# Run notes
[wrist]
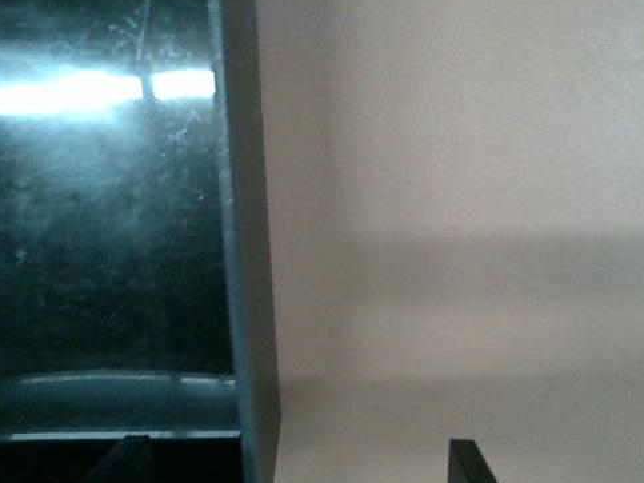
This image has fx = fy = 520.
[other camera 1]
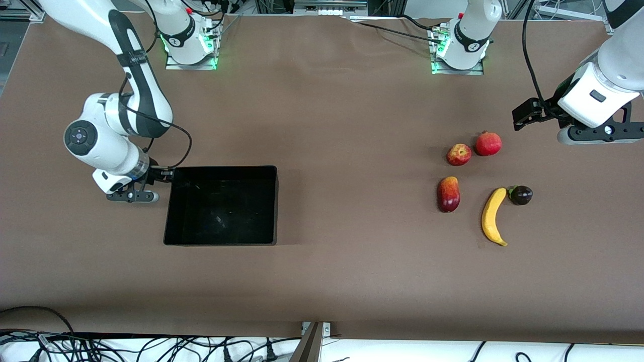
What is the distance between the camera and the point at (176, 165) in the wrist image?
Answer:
23.5 cm
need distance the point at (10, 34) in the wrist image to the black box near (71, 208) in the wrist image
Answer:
7.8 cm
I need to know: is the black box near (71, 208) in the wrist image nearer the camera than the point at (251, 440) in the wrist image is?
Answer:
no
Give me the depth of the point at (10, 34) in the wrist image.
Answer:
23.1 cm
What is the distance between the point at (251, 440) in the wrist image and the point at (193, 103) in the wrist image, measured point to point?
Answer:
15.0 cm
